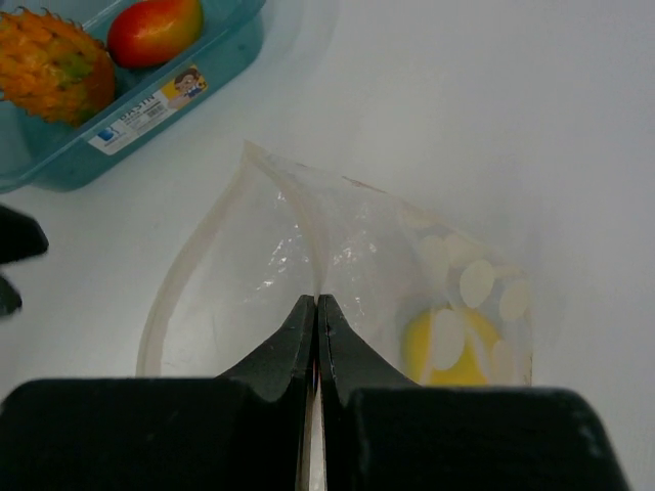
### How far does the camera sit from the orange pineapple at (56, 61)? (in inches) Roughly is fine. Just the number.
15

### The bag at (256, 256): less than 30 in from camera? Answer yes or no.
Yes.

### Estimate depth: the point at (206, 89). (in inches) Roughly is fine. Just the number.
16

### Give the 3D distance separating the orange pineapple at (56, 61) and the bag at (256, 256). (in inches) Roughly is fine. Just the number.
10

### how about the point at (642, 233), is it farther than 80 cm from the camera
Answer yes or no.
No.

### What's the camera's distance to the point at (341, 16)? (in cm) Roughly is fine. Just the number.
43

